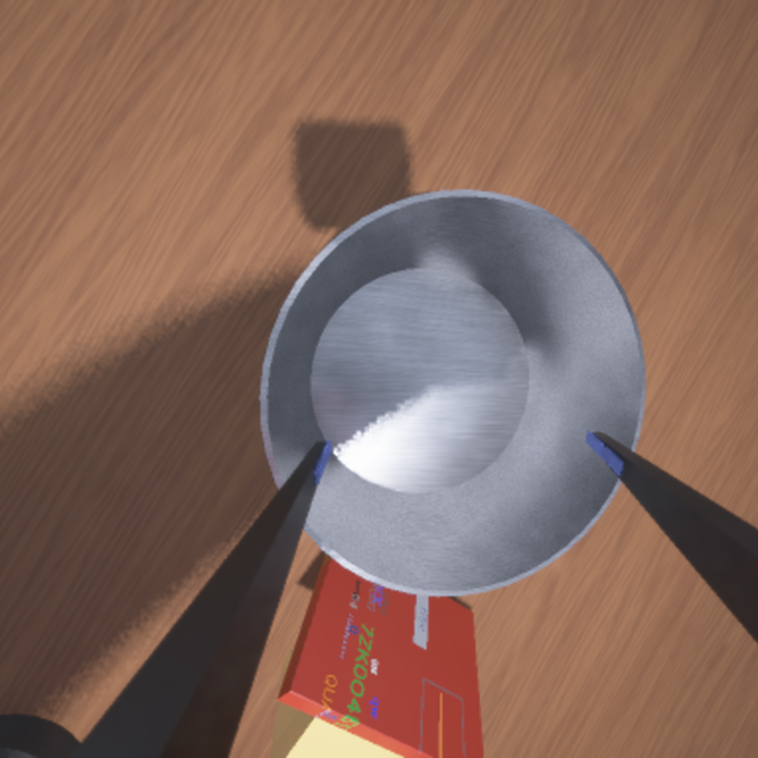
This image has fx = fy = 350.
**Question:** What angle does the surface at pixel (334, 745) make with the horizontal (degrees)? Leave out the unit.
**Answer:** 0

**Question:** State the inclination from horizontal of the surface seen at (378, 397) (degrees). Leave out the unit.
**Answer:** 0

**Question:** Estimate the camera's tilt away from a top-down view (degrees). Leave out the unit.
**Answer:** 10

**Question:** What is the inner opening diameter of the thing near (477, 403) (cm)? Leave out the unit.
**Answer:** 17.7

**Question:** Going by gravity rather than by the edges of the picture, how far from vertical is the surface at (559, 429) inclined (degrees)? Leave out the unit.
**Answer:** 10

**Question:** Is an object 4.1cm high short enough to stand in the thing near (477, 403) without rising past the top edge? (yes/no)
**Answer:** Yes.

